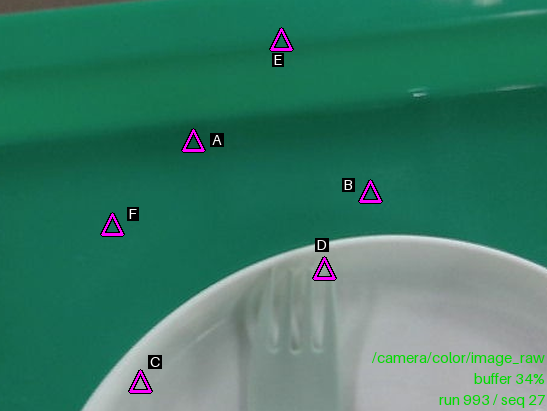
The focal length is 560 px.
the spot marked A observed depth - 0.164 meters.
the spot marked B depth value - 0.168 meters.
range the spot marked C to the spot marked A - 0.069 meters.
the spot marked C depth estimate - 0.145 meters.
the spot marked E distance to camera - 0.136 meters.
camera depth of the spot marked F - 0.161 meters.
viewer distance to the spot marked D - 0.150 meters.
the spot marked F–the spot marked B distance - 0.076 meters.
